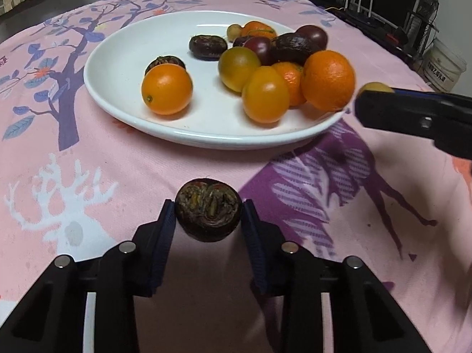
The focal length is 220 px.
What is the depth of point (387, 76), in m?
0.242
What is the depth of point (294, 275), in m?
0.062
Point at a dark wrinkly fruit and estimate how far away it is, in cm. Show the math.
Position in the image: (208, 214)
Endpoints: (174, 202), (239, 219)
Apparent size = √((239 − 174)² + (219 − 202)²) = 67 px
Actual size ≈ 3.6 cm
Distance = focal length × actual size / apparent size = 220 × 3.6 / 67 = 11.8 cm
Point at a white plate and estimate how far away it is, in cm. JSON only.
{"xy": [125, 67], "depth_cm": 20.7}
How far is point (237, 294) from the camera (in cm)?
9.9
